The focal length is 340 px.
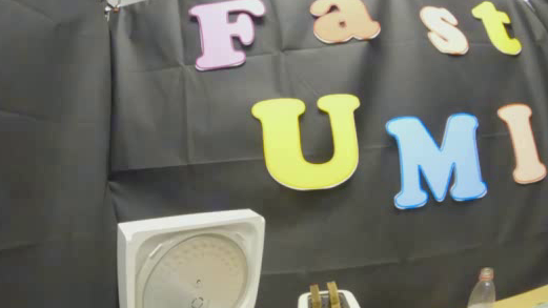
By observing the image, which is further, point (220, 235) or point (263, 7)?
point (263, 7)

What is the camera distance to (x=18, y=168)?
2.270ft

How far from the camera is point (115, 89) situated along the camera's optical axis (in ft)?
3.860

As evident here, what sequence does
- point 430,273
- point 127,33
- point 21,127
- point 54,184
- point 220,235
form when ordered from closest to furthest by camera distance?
point 220,235, point 21,127, point 54,184, point 430,273, point 127,33

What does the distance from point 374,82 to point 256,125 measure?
1.434 feet

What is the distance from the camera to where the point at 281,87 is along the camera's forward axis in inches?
43.56

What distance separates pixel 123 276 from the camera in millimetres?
402

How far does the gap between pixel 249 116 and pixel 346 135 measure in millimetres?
321

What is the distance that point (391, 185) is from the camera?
101.3 cm

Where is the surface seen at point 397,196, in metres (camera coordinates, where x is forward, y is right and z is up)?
(0.995, 0.391, -0.135)

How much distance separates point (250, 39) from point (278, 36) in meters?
0.101

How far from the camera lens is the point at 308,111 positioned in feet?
3.549

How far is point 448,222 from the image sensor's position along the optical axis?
0.957 meters

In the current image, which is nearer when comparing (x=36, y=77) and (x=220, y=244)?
(x=220, y=244)

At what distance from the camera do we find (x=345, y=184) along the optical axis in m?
1.031

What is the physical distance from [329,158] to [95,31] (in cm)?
105.7

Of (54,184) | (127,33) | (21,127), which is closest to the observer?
(21,127)

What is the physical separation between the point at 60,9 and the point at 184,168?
0.819m

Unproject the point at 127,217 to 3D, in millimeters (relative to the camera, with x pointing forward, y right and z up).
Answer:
(1055, -497, -248)

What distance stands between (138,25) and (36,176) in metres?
0.855

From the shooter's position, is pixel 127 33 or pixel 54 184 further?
pixel 127 33

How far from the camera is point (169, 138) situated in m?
1.109

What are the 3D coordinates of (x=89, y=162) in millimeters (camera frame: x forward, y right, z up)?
(993, -606, -26)
